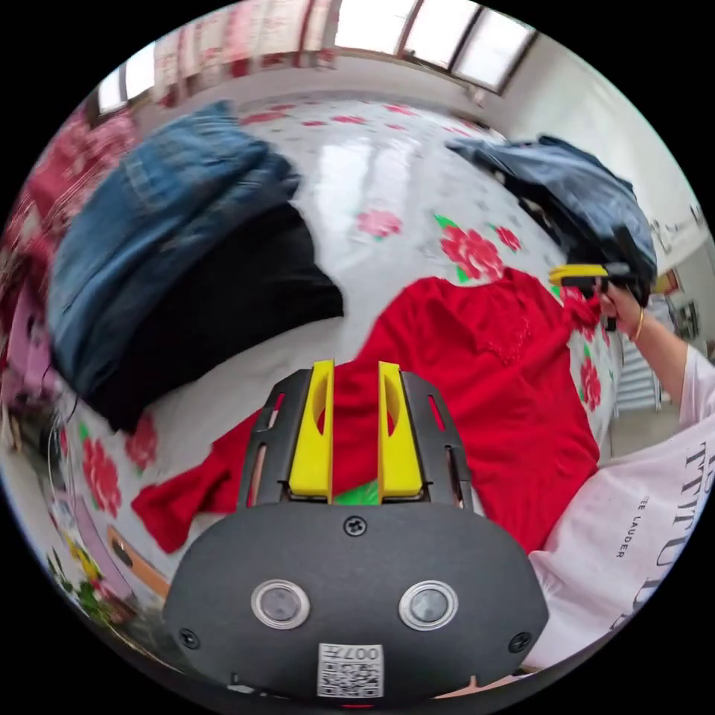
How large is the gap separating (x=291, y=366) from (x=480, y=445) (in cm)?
24.6

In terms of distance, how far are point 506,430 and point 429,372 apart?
0.141m

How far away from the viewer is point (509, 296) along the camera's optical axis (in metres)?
0.298

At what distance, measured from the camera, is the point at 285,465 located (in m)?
0.065

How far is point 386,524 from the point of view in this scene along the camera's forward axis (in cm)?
4.6

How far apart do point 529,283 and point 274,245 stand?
17.12 inches

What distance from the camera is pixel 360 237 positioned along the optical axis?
288mm

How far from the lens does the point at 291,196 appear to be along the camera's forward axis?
18.5 cm

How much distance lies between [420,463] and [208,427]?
0.762 ft

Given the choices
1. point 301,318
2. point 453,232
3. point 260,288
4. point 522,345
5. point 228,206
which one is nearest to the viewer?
point 228,206

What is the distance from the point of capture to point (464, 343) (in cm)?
25.4

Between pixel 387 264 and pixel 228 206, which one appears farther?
pixel 387 264

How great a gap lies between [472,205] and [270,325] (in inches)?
20.12

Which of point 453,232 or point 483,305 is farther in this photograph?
point 453,232

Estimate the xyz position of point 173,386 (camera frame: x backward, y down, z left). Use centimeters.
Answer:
(-18.7, 2.8, 21.8)

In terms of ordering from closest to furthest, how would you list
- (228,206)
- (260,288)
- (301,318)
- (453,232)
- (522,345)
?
(228,206) → (260,288) → (301,318) → (522,345) → (453,232)

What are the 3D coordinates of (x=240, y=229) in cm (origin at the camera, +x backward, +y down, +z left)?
(-16.1, -13.0, 11.6)

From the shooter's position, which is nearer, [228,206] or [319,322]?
[228,206]

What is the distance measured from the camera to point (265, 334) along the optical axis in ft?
0.722

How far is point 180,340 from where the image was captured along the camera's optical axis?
16.5cm

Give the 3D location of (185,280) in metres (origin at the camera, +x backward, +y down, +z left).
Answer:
(-0.144, -0.076, 0.160)

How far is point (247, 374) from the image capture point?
0.215 metres

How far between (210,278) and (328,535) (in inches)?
8.56
